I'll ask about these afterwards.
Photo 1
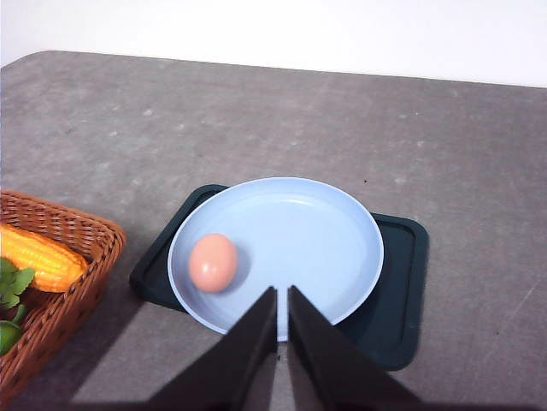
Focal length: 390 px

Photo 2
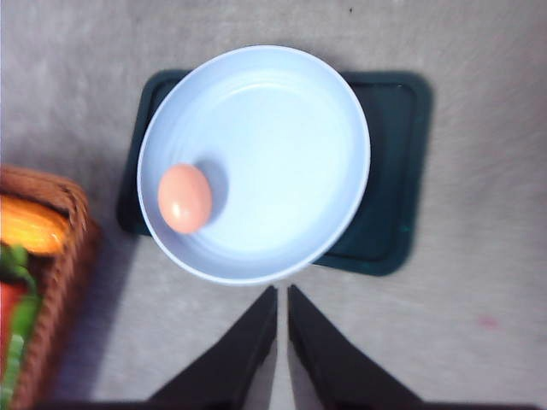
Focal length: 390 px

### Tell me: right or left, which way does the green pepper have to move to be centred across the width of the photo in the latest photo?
right

